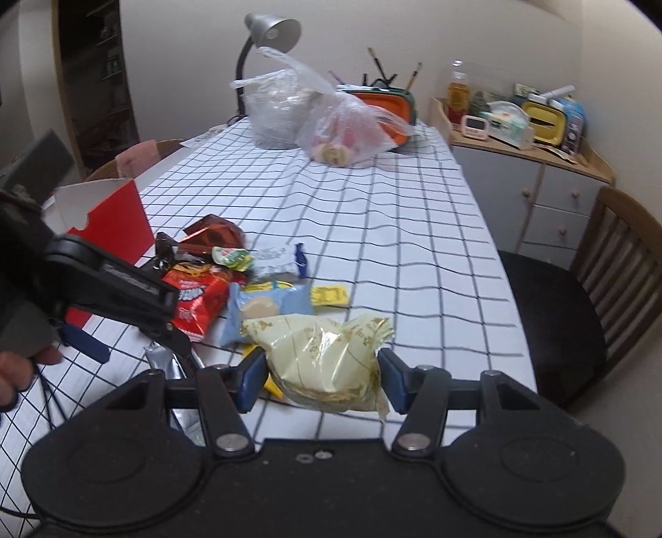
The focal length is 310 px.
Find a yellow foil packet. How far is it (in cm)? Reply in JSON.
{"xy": [322, 361], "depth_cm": 12.5}
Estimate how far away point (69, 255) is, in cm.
11.8
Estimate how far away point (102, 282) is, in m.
0.13
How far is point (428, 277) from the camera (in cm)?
33.4
